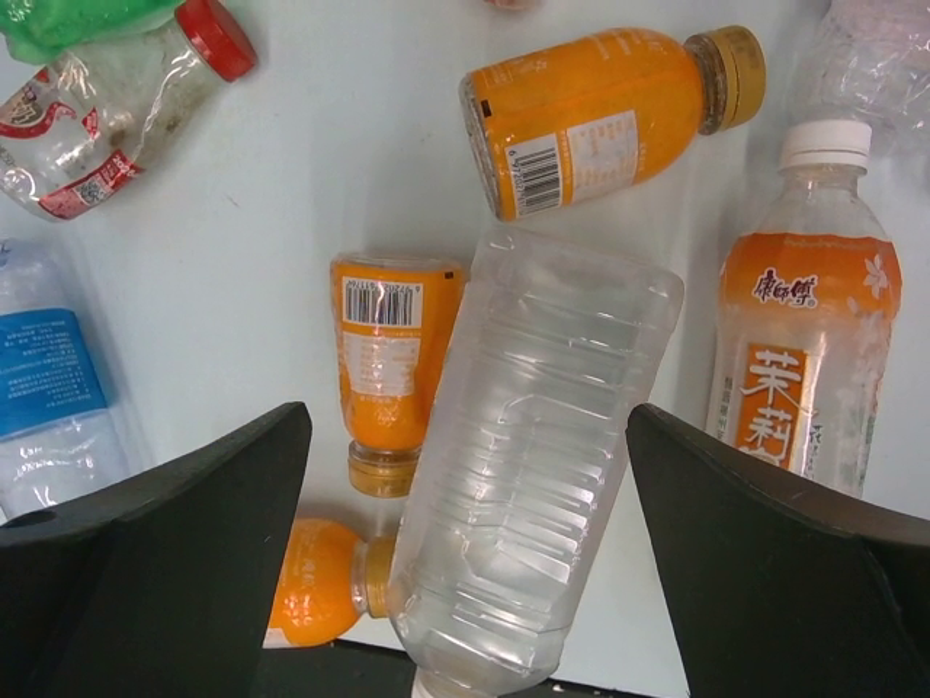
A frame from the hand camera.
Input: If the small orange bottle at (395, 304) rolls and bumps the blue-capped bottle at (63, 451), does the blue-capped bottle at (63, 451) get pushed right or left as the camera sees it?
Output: Left.
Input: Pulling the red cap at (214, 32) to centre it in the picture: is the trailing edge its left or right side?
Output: Left.
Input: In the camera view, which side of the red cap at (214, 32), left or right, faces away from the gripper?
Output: Left.
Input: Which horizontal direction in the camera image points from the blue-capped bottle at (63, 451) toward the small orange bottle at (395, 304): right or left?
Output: Right.
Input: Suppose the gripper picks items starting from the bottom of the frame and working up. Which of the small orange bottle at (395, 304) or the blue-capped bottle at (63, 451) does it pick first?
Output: The blue-capped bottle.
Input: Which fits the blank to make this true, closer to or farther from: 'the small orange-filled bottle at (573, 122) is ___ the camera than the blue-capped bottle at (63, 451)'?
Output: Closer to.
